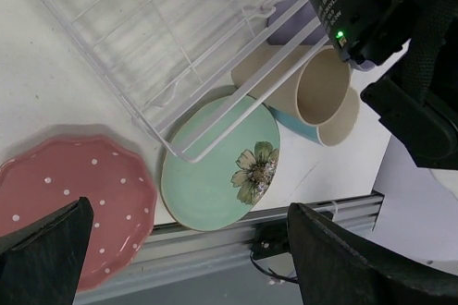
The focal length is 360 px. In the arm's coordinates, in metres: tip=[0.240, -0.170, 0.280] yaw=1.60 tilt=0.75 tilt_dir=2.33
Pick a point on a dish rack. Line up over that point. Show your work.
Dish rack: at (162, 15)
Going straight down, the gripper lands at: (41, 91)
Gap right in the picture ≈ 0.135 m
Gap up in the picture ≈ 0.069 m
Picture right, in the arm's axes = (cos(yaw), sin(yaw)) = (cos(1.60), sin(1.60)) = (-0.029, 1.000)
Picture up, in the arm's axes = (-sin(yaw), cos(yaw)) = (-1.000, -0.029)
Move = gap right × picture right + gap up × picture up = 0.135 × (-0.029, 1.000) + 0.069 × (-1.000, -0.029) = (-0.073, 0.133) m
Goal = tip + move = (0.240, -0.170) + (-0.073, 0.133) = (0.167, -0.037) m
Length of the move = √((-0.073)² + 0.133²) = 0.152 m
Already lined up (within 0.02 m)? 0.152 ≥ 0.02, so no
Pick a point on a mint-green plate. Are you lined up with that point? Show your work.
Mint-green plate: at (207, 194)
Going straight down, the gripper lands at: (41, 91)
Gap right in the picture ≈ 0.195 m
Gap up in the picture ≈ -0.167 m
Picture right, in the arm's axes = (cos(yaw), sin(yaw)) = (cos(1.60), sin(1.60)) = (-0.029, 1.000)
Picture up, in the arm's axes = (-sin(yaw), cos(yaw)) = (-1.000, -0.029)
Move = gap right × picture right + gap up × picture up = 0.195 × (-0.029, 1.000) + (-0.167) × (-1.000, -0.029) = (0.161, 0.200) m
Goal = tip + move = (0.240, -0.170) + (0.161, 0.200) = (0.401, 0.030) m
Length of the move = √(0.161² + 0.200²) = 0.257 m
Lined up (within 0.02 m)? 0.257 ≥ 0.02, so no
